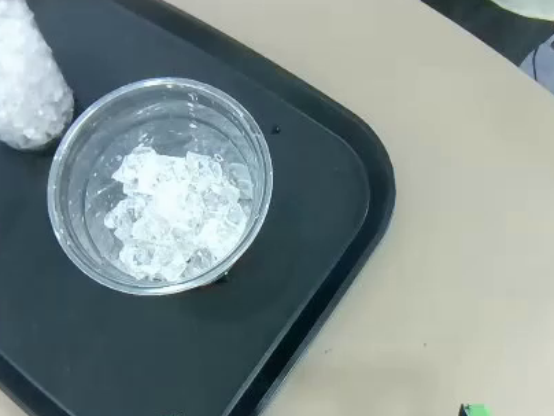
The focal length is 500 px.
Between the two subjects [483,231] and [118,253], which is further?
[483,231]

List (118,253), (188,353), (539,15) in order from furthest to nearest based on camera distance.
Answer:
(539,15) > (188,353) > (118,253)

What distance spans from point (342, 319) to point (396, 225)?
0.065 meters

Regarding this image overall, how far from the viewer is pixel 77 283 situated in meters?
0.292

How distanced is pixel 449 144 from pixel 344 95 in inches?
2.92

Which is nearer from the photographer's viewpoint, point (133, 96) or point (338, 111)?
point (133, 96)

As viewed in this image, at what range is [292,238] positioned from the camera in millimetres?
294

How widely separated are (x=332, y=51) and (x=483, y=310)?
195 millimetres

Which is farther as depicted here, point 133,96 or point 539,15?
point 539,15

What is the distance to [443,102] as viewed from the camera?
31.6cm

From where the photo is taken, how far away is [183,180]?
0.256 metres

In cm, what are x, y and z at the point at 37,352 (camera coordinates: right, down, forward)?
(-15.1, 8.7, 28.1)

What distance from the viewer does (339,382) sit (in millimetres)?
270

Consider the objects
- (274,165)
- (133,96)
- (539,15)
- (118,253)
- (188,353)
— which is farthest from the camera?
(539,15)

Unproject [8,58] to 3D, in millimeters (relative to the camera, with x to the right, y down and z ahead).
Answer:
(-130, -77, 215)

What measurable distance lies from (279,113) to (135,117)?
0.107m

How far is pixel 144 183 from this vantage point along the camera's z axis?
0.836ft

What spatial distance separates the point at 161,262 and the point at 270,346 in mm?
79

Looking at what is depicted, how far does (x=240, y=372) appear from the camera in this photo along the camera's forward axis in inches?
10.74

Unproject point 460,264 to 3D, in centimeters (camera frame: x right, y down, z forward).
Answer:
(11.0, 3.2, 28.6)

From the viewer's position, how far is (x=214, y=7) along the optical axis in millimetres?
345

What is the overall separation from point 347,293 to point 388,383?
2.27 inches

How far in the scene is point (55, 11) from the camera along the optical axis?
1.160ft
